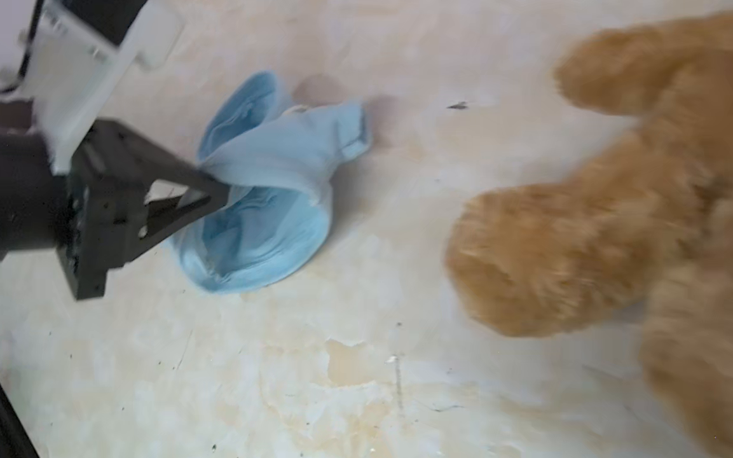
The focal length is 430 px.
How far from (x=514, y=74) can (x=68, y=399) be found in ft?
1.496

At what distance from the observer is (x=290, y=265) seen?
1.048ft

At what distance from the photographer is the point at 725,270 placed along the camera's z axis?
0.138m

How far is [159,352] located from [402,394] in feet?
0.708

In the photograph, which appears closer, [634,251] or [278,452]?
[634,251]

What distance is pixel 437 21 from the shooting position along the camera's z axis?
0.376 meters

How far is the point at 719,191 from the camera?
187 millimetres

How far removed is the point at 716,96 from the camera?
0.198 metres

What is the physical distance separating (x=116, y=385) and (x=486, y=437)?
0.305 metres

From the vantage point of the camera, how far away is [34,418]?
1.206ft

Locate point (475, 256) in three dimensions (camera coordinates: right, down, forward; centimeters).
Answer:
(4.4, 1.1, 18.5)

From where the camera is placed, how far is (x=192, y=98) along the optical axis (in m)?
0.472

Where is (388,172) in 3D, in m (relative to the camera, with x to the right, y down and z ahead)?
(0.015, -0.039, 0.331)

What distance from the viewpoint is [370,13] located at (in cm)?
41.3

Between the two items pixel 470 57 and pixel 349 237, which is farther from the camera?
pixel 470 57

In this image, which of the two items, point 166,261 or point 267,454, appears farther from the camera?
point 166,261

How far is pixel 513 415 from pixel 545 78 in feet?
0.690

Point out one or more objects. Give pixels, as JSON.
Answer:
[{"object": "small light blue hoodie", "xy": [268, 202]}]
